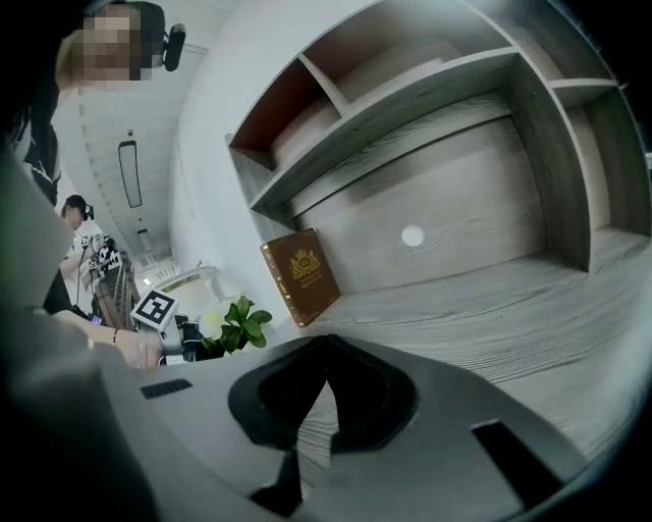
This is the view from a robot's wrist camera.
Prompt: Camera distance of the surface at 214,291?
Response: I'd estimate 137 cm.

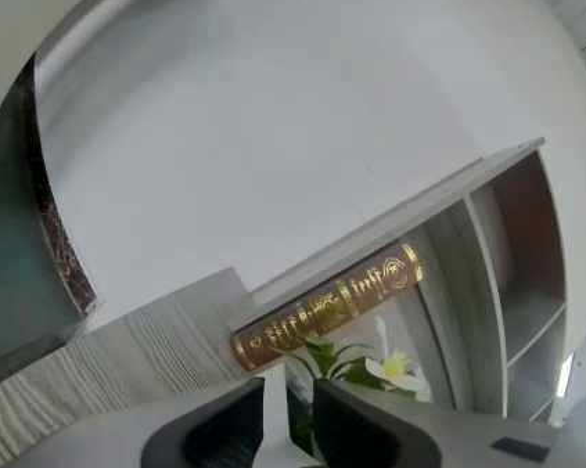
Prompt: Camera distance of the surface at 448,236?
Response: I'd estimate 28 cm.

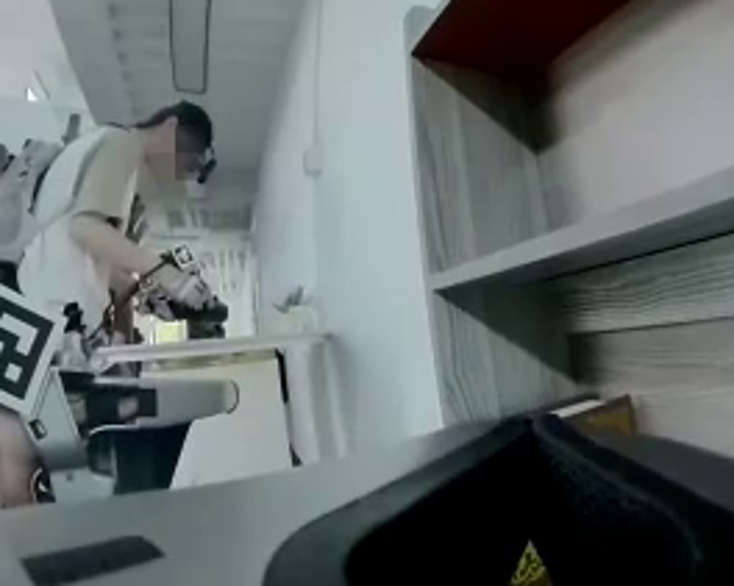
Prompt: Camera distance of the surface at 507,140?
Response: I'd estimate 36 cm.

